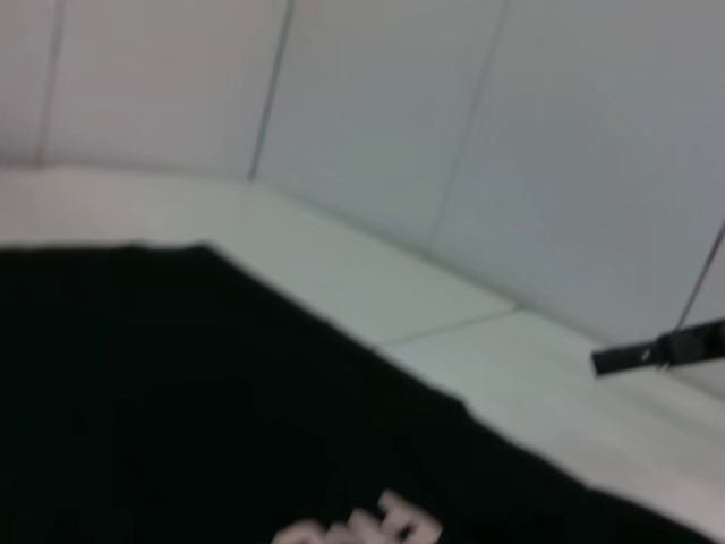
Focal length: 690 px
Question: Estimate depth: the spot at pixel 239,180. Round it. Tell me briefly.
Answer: Depth: 116 cm.

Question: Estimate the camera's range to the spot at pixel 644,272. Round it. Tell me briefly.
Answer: Roughly 91 cm from the viewpoint.

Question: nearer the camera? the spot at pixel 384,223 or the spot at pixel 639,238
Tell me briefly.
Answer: The spot at pixel 639,238, it seems.

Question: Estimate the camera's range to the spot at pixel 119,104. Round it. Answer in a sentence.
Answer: The camera is 101 cm from the spot at pixel 119,104.

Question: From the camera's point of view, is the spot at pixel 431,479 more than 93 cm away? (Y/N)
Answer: N

